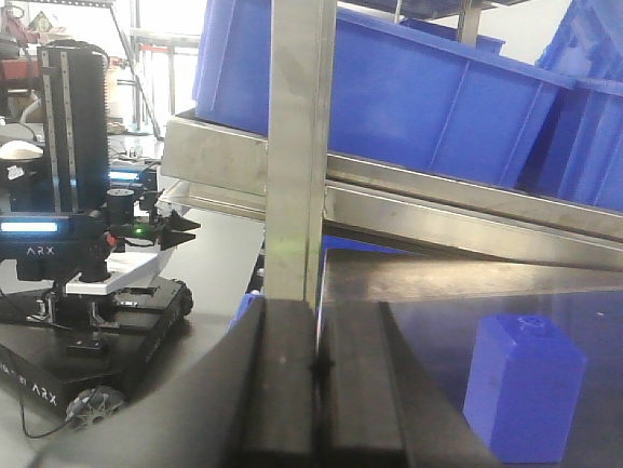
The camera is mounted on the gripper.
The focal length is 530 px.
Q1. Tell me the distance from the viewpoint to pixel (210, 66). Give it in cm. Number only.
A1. 61.1

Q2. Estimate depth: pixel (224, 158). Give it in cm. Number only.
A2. 60.4

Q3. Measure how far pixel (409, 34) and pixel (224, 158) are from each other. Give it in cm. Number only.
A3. 26.0

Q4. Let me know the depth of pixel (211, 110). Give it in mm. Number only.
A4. 627

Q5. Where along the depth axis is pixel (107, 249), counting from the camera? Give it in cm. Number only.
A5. 124.3

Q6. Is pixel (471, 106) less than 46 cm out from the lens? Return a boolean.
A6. False

